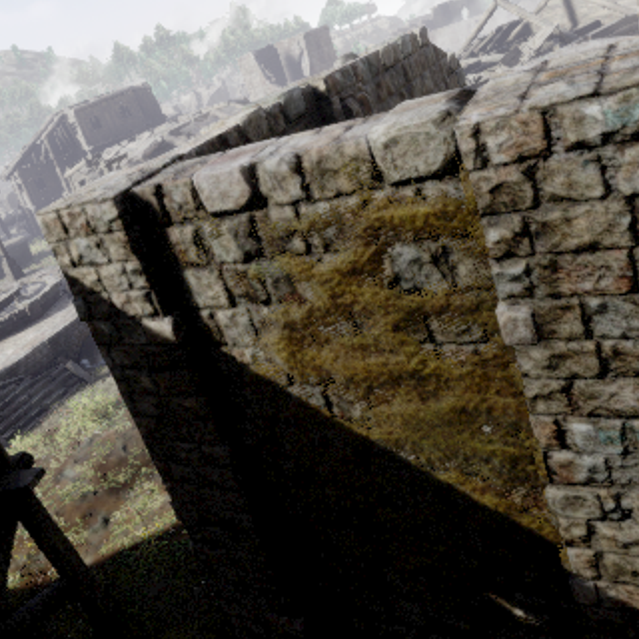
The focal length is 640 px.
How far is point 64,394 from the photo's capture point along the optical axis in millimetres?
21730

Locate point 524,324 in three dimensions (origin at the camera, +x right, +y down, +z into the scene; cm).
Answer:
(144, 2, 471)

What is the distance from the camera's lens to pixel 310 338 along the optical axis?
6132 millimetres

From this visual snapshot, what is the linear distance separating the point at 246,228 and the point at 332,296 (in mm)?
998

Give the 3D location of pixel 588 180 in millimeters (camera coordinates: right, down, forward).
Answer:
(1648, -871, 4053)

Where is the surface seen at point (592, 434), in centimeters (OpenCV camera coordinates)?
(199, 82, 502)

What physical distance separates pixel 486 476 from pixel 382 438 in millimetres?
978

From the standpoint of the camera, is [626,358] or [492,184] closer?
[492,184]

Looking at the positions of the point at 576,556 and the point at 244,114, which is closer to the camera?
the point at 576,556

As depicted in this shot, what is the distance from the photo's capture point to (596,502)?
532 cm

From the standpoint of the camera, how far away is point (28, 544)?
48.8 ft

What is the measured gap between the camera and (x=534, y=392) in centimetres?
504

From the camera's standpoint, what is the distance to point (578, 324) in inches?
181

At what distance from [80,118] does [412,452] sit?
4429 cm

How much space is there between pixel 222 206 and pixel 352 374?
1.98m

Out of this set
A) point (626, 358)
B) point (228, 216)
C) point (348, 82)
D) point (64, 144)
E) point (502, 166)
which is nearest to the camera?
point (502, 166)

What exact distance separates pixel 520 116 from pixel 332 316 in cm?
255

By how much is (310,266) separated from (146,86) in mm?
47674

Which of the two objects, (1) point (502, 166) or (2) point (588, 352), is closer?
(1) point (502, 166)

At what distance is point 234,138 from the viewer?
8108 mm

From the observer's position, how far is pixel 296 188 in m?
5.31

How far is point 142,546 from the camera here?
14131 mm

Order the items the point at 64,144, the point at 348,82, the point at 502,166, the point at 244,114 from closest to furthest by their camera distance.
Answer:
the point at 502,166 → the point at 244,114 → the point at 348,82 → the point at 64,144
